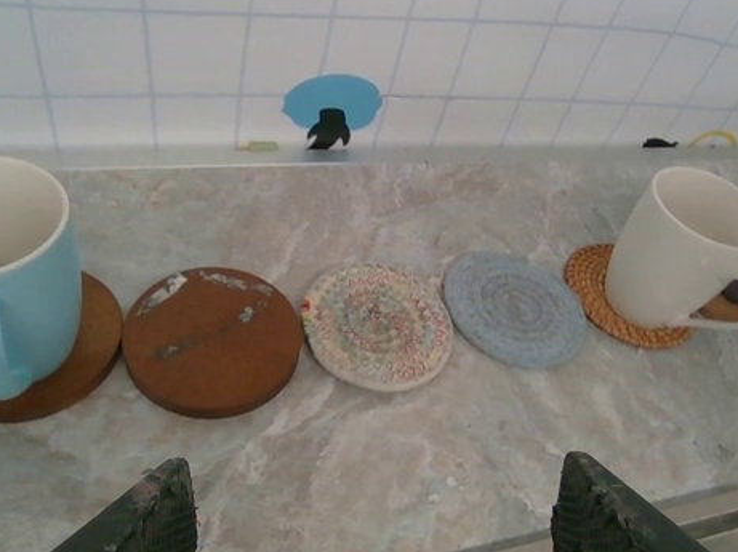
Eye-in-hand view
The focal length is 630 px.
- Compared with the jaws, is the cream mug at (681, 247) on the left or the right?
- right
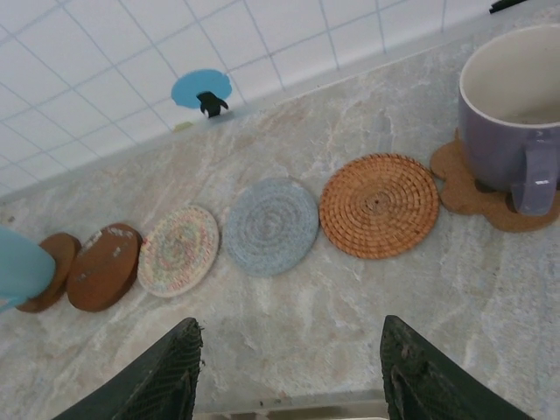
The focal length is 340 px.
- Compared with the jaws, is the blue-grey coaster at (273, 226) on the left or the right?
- left
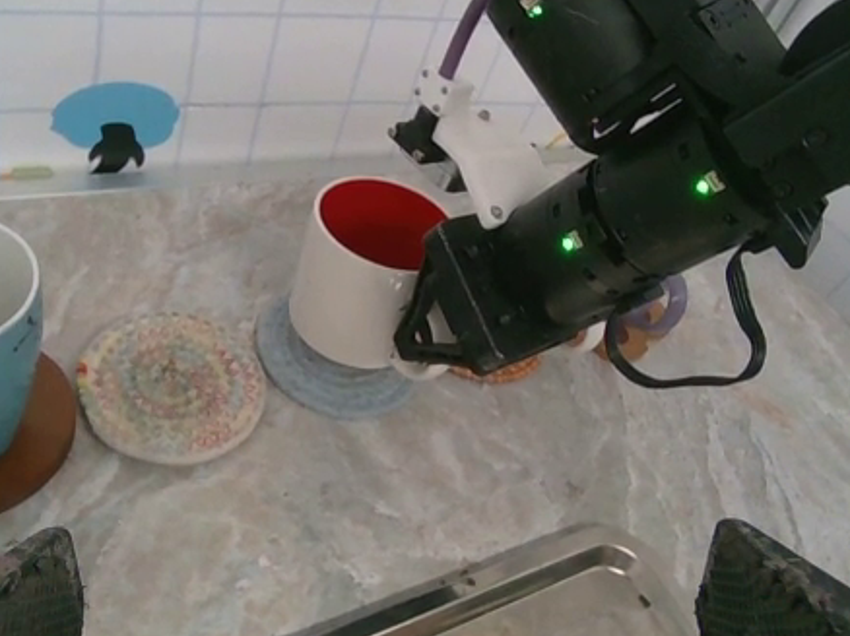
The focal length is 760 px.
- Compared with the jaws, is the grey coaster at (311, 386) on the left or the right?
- left
